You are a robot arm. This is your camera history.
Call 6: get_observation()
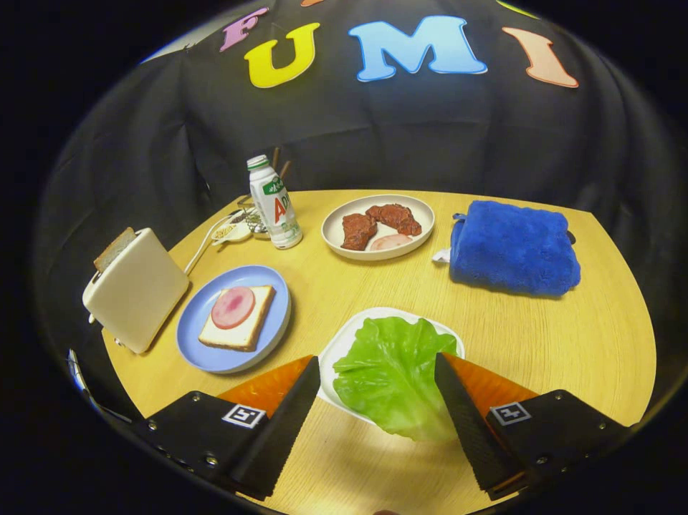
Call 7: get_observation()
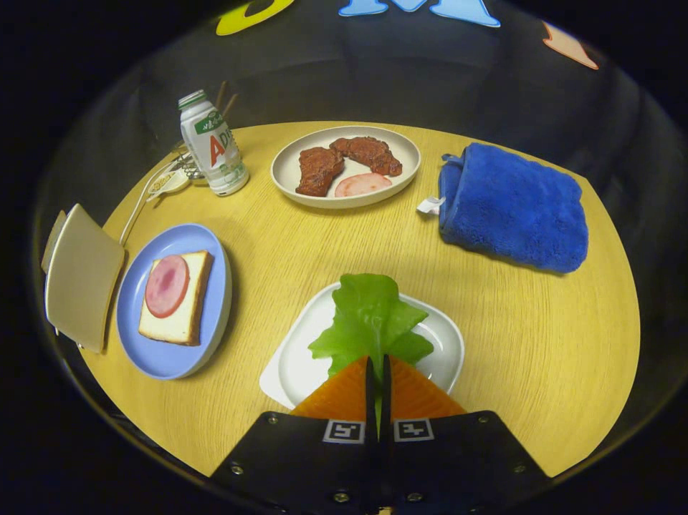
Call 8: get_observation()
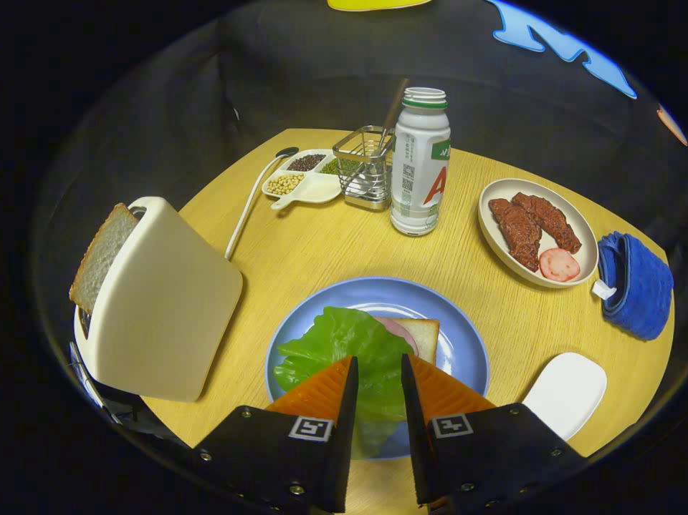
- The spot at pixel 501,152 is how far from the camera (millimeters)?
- I'd say 394 millimeters.
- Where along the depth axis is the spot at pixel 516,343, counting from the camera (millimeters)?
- That's 176 millimeters.
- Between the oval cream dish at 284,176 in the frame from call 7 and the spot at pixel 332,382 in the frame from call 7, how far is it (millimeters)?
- I get 299 millimeters.
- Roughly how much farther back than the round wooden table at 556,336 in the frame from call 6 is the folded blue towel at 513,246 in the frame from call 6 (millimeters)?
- The gap is 68 millimeters.
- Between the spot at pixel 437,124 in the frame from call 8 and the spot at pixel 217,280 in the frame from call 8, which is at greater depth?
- The spot at pixel 217,280 in the frame from call 8 is more distant.
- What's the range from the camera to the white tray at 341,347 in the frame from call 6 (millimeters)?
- Depth: 235 millimeters.
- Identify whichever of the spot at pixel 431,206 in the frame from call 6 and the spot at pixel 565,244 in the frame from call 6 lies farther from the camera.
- It would be the spot at pixel 431,206 in the frame from call 6.
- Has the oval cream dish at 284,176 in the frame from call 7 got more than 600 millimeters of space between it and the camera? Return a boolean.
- False
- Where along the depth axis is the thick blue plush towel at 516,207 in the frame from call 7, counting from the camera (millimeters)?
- About 169 millimeters.
